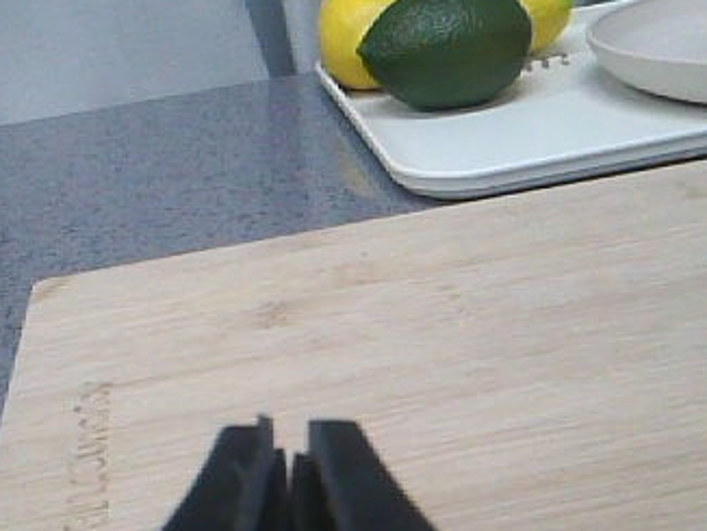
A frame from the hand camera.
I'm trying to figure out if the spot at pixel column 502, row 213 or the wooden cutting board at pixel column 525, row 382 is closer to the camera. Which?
The wooden cutting board at pixel column 525, row 382

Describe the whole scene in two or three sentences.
A light wooden board lies on a speckled grey countertop, with the dark tips of a gripper visible at the bottom edge. Behind the board is a white tray holding yellow fruit, a dark green fruit and part of a pale round dish.

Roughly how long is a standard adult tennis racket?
A standard adult tennis racket is about 69 cm (27 inches) long.

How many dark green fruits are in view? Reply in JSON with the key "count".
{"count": 1}

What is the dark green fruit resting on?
A white tray

